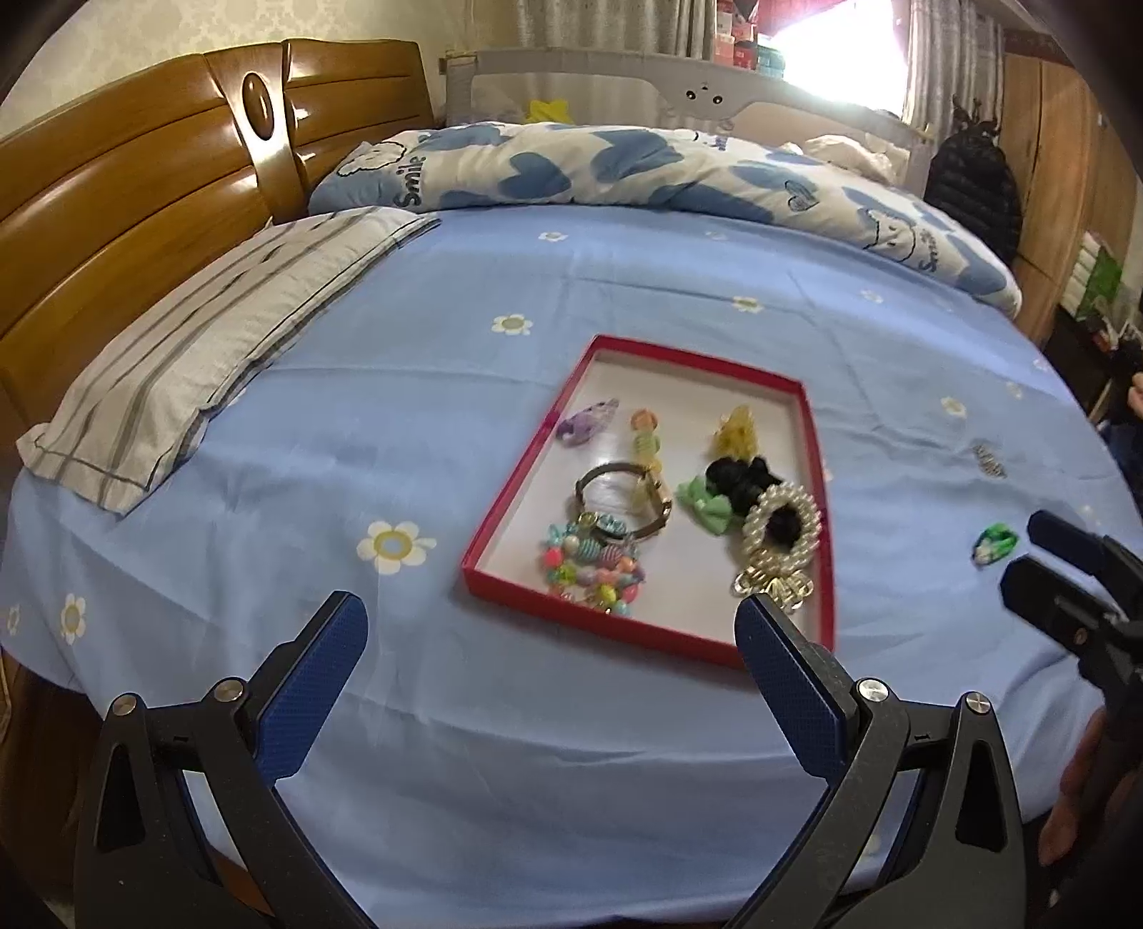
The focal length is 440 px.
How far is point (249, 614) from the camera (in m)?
0.223
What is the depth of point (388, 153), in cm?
77.2
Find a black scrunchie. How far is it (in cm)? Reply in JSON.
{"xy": [744, 478], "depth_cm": 28.6}
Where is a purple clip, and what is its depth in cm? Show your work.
Location: (588, 422)
Edges: (559, 440), (619, 404)
Size in pixels = sqrt((619 - 559)**2 + (440 - 404)**2) = 70 px
Actual size ~ 5.5 cm
Distance = focal length * actual size / size in pixels = 440 * 5.5 / 70 = 34.6 cm
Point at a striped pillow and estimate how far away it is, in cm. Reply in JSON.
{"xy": [215, 344], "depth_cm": 38.4}
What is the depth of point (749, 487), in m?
0.278
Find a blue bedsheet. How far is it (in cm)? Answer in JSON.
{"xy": [401, 401], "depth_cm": 38.1}
